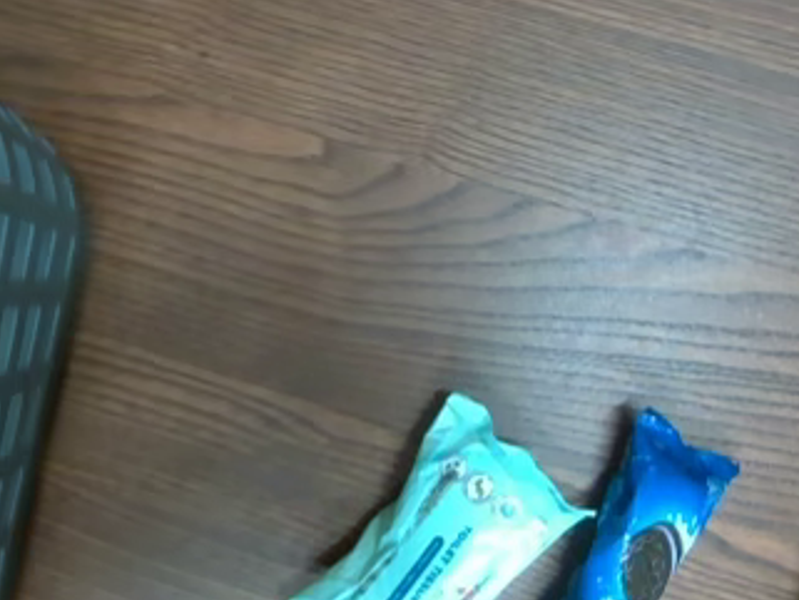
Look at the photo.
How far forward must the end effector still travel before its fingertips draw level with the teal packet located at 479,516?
About 0.210 metres.

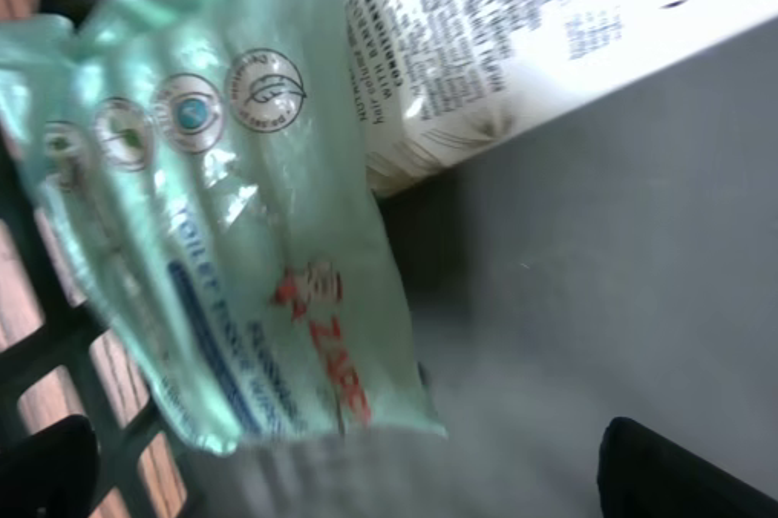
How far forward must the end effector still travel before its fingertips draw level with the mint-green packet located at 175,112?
About 0.026 metres.

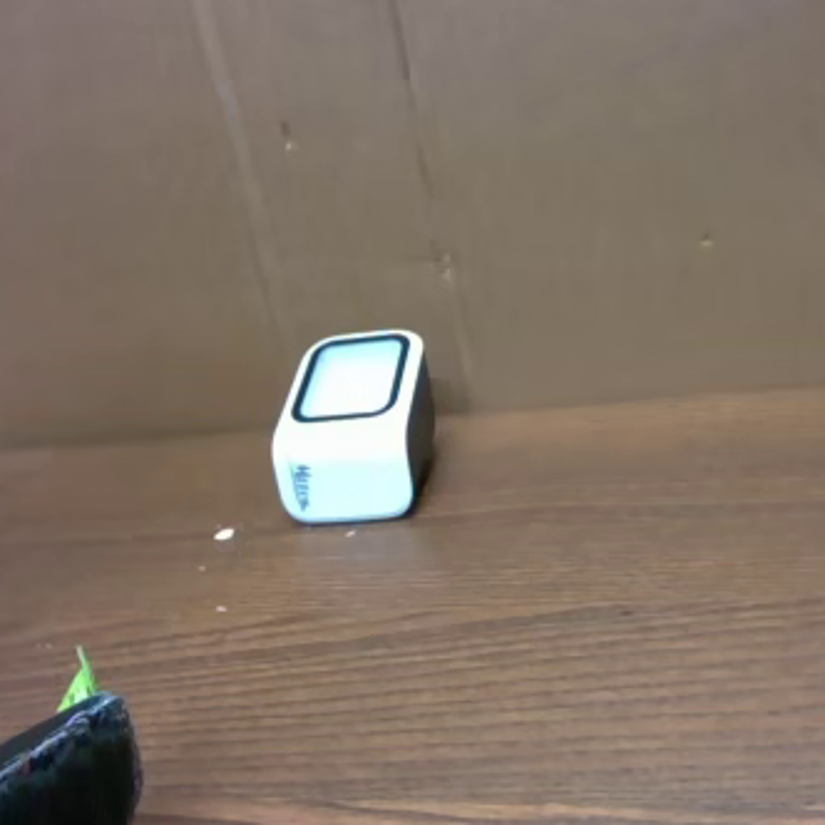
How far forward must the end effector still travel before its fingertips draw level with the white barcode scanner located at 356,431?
About 0.387 metres.

